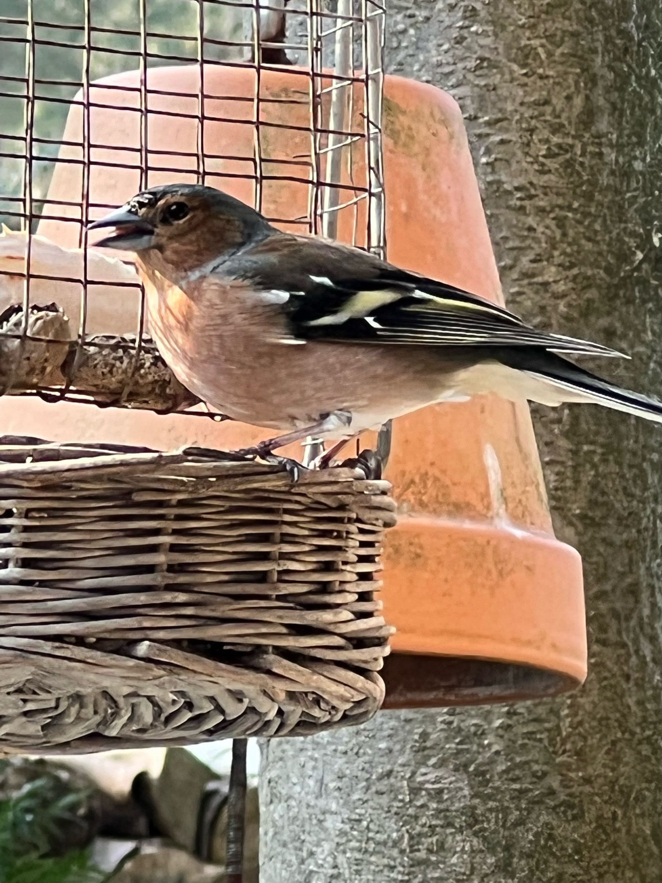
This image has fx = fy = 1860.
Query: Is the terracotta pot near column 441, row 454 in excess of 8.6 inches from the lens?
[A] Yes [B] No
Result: A
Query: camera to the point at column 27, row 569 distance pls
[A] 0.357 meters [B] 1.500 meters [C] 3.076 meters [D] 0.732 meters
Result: A
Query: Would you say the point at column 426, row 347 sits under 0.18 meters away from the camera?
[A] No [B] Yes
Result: A
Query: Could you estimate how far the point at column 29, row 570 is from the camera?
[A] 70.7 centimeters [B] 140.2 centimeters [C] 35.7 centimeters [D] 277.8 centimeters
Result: C
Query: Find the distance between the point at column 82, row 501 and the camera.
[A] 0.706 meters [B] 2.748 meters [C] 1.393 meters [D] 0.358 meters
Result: D
